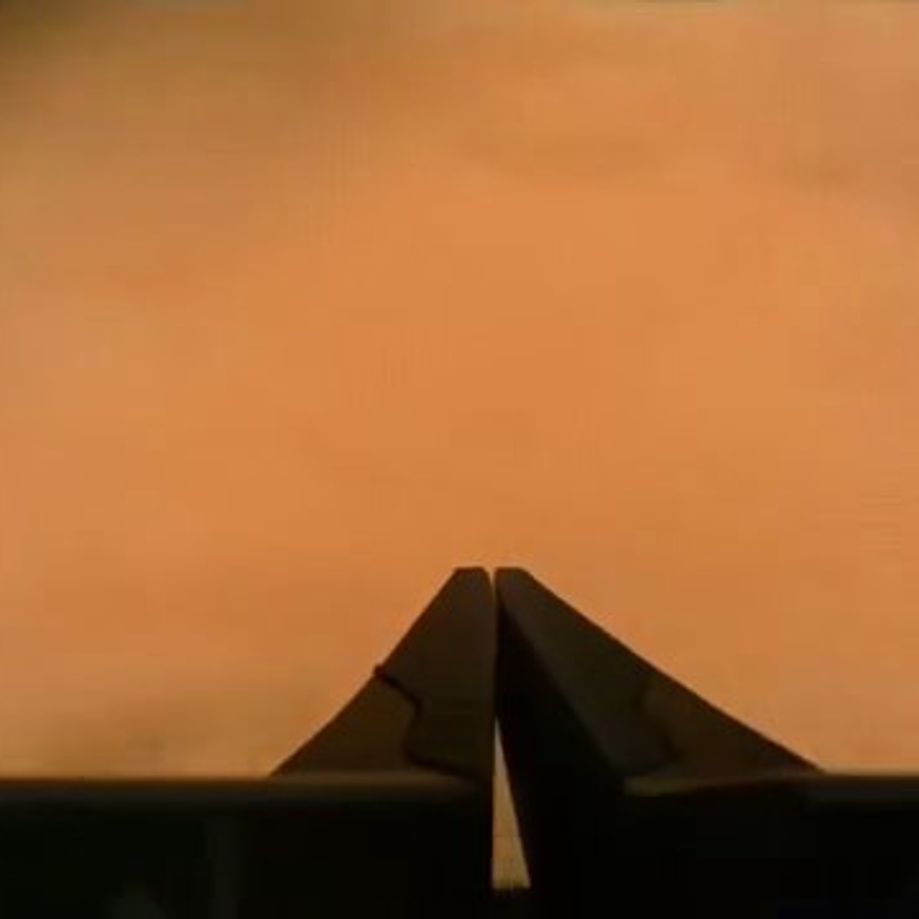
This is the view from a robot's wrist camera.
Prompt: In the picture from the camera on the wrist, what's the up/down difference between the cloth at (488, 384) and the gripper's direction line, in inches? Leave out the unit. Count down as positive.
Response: -0.6

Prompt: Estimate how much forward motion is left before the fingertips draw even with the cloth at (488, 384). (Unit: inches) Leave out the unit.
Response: 2.3

